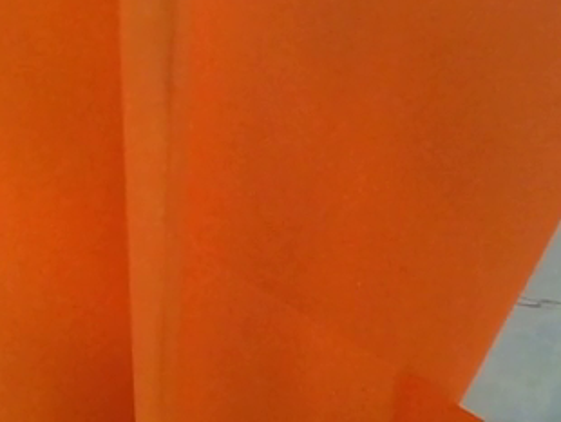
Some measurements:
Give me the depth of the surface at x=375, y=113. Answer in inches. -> ~4 inches
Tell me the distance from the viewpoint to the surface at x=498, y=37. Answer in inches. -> ~4 inches
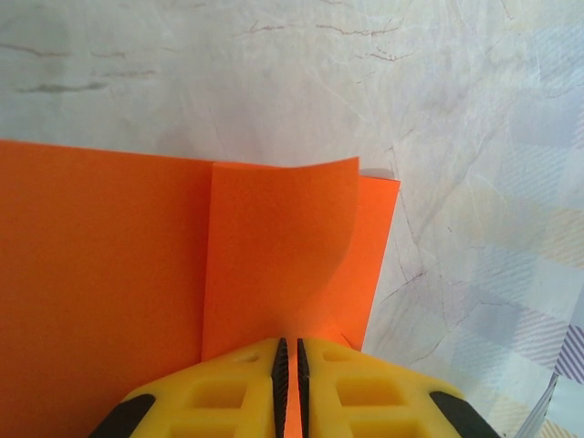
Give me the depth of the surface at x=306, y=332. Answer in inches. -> ~4 inches
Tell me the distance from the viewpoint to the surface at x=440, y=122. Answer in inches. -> ~5 inches
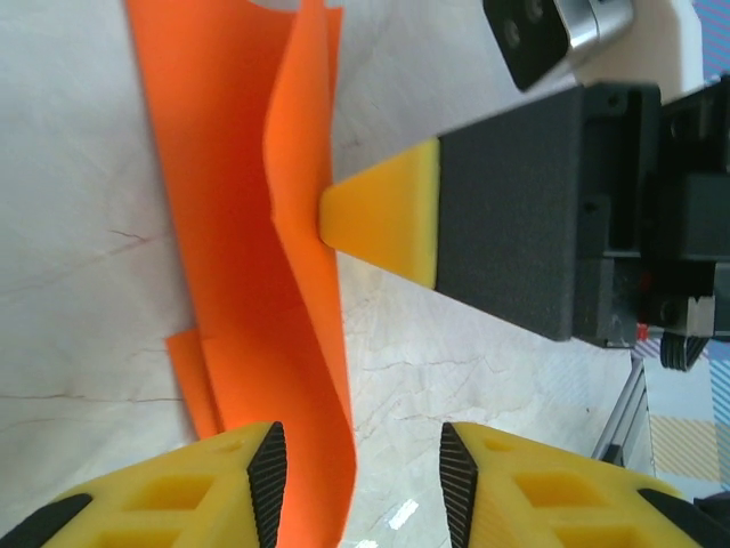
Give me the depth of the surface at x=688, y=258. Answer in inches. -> ~4 inches
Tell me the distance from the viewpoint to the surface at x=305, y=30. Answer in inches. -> ~5 inches
